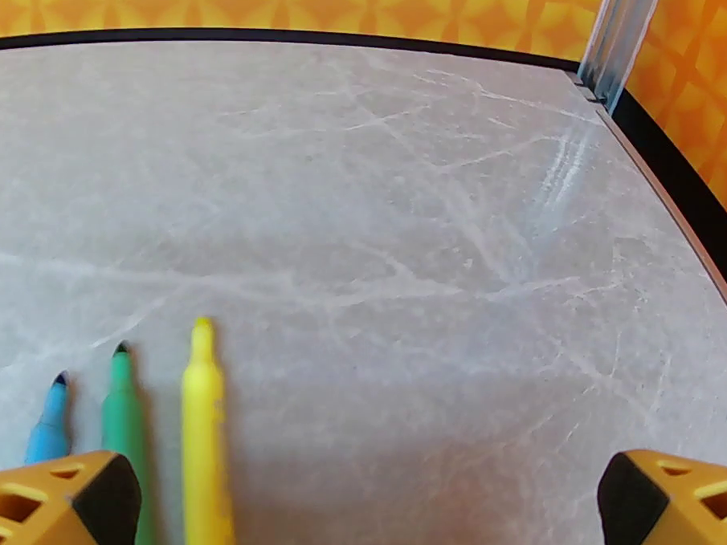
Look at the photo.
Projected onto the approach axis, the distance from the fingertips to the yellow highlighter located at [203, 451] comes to 44 millimetres.
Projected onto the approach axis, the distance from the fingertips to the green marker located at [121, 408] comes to 53 millimetres.
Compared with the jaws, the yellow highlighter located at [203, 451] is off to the left.
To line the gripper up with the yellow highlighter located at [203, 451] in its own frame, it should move 50 millimetres left and 54 millimetres down.
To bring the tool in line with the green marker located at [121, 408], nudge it left.
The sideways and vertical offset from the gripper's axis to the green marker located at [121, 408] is 80 millimetres left and 48 millimetres down.
